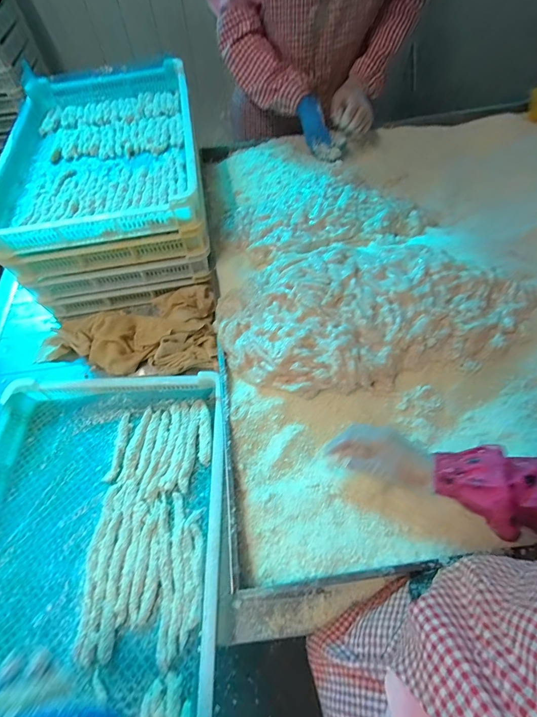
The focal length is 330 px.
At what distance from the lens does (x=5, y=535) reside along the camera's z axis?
48.2 cm

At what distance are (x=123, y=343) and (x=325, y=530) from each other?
48.9cm

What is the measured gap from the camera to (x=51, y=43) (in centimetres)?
151.7

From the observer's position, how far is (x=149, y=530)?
471 millimetres

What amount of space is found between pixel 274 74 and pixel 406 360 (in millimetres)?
779

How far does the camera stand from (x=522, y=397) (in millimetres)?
532

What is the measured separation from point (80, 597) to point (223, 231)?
0.675m

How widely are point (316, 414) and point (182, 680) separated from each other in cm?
38.0

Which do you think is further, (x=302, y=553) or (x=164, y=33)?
(x=164, y=33)

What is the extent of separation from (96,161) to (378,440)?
31.19 inches

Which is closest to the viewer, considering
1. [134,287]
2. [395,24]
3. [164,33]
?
[134,287]

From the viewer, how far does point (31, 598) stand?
440 millimetres

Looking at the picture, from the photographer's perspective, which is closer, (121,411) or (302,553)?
(302,553)

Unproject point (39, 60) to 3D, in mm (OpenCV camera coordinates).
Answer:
(-1054, -1366, 1500)

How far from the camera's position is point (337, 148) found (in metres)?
0.834

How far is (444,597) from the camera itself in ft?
0.853

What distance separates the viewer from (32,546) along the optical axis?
474 mm

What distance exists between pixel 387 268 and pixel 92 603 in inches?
26.44

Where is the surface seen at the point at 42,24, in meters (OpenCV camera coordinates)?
(-1.007, -1.483, 1.457)

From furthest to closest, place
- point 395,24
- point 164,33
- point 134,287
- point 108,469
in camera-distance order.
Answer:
point 164,33
point 395,24
point 134,287
point 108,469

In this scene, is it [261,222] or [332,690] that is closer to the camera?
[332,690]

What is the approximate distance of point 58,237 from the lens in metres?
0.568

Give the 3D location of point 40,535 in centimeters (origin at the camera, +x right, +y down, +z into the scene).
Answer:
(-35.1, 27.2, 48.1)
